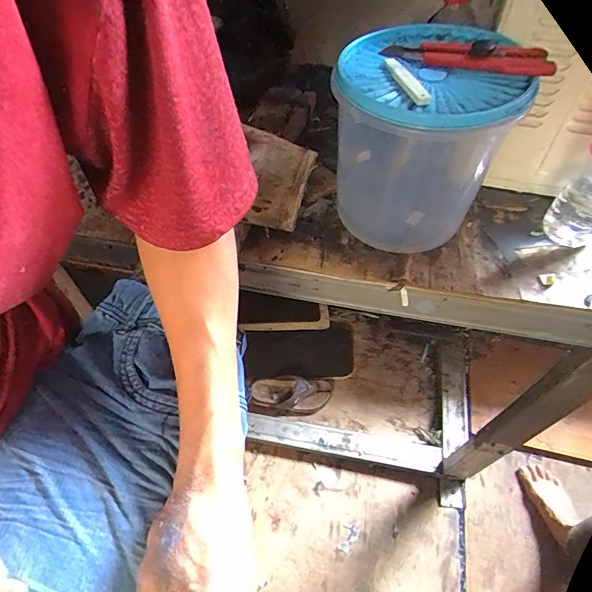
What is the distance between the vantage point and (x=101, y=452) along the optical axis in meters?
0.332

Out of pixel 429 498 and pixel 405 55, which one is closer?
pixel 405 55

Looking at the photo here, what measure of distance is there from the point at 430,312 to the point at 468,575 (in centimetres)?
87.1

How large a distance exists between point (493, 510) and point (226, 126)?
4.039 ft

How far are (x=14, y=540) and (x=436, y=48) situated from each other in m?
0.579

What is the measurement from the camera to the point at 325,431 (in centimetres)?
117.2

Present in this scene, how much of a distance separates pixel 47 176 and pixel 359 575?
115.7 centimetres

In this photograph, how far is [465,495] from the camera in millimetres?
1114

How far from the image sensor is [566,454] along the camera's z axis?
1.177m

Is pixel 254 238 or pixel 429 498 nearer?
pixel 254 238

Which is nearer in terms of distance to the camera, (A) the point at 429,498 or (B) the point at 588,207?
(B) the point at 588,207

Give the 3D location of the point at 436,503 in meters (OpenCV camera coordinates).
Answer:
(0.383, 0.566, 1.110)

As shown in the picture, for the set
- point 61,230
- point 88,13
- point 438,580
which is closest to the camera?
point 88,13

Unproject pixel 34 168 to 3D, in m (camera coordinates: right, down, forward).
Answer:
(-0.134, -0.065, 0.209)

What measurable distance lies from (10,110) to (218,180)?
0.126 meters

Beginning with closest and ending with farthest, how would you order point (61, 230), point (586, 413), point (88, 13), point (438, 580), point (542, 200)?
point (88, 13)
point (61, 230)
point (542, 200)
point (438, 580)
point (586, 413)

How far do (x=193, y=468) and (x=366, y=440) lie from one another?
0.944m

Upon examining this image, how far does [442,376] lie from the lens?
1.252 metres

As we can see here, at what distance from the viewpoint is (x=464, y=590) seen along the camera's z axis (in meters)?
1.014

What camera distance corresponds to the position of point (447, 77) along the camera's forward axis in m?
0.394

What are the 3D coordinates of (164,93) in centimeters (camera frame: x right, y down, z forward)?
(-7.2, -11.1, 22.3)

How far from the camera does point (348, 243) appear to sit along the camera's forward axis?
0.535 metres

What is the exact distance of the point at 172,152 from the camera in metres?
0.251
